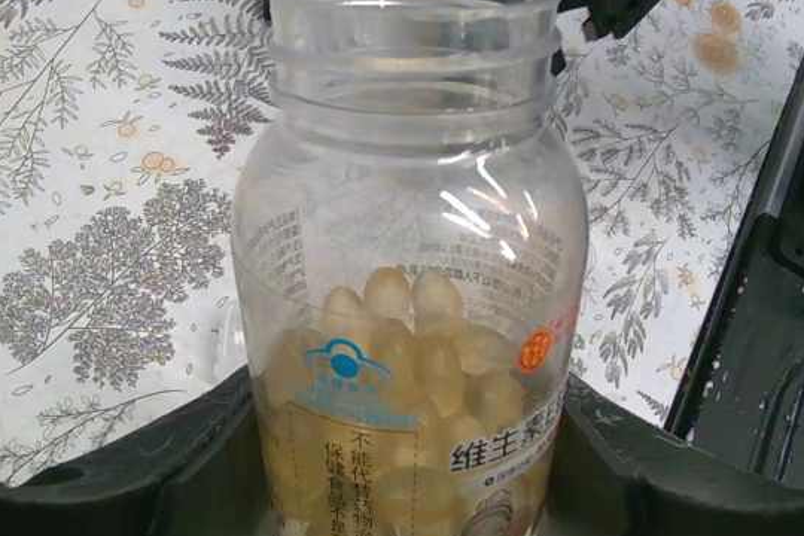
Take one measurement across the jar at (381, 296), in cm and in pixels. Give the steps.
Real size: about 4.4 cm
Edge pixels: (240, 296), (579, 296)
Size in the image = 579 - 240 = 339 px
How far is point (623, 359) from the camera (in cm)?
37.7
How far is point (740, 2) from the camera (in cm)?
50.7
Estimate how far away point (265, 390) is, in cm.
9.2
